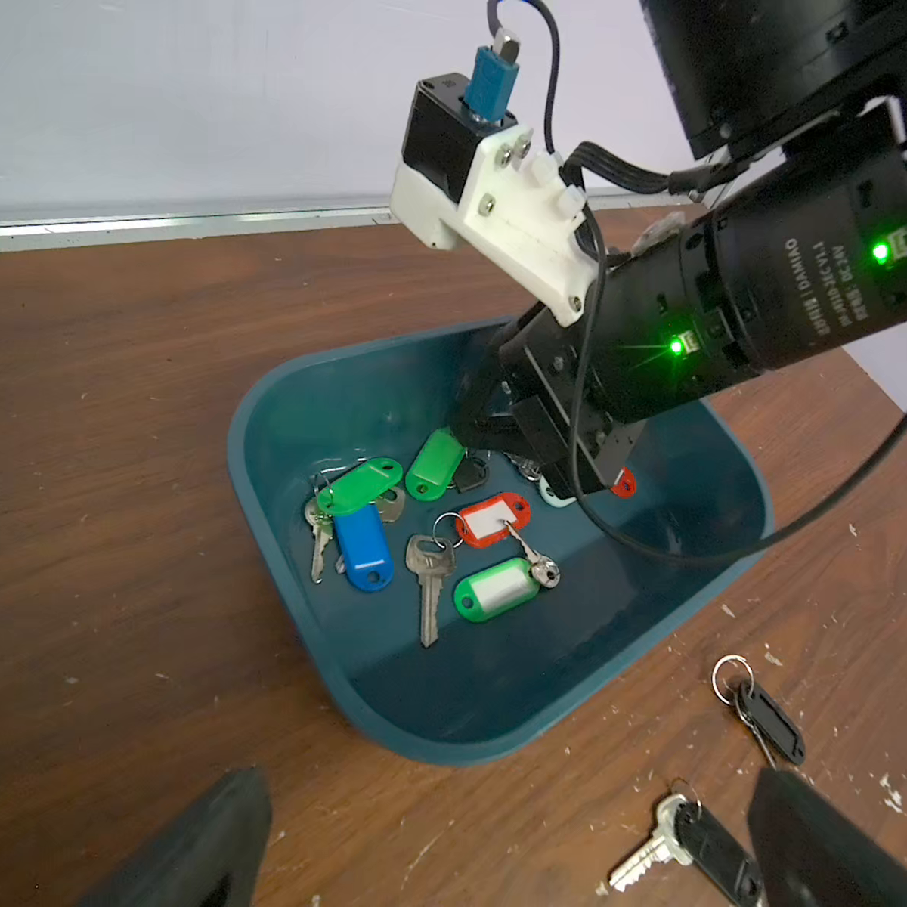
Is the green tag at <438, 462> positioned to the left or right of the gripper in this frame?
[a] left [b] right
Answer:
a
I need the approach-axis distance from the fingertips to the green tag at <438, 462>.
[a] 40.9 centimetres [b] 19.4 centimetres
Answer:
b
